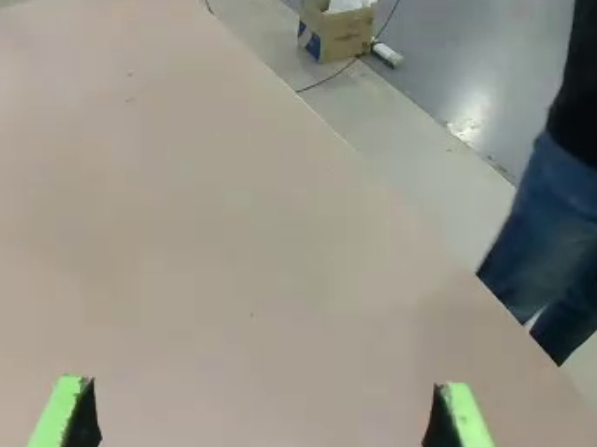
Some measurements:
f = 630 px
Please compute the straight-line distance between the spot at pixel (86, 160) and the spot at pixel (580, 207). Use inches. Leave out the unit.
24.0
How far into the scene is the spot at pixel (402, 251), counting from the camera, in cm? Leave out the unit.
60.3
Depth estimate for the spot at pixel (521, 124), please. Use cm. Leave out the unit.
239.7
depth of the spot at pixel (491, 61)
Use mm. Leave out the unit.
2740
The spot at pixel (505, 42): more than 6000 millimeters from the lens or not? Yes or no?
no
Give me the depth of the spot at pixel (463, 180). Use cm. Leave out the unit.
212.5
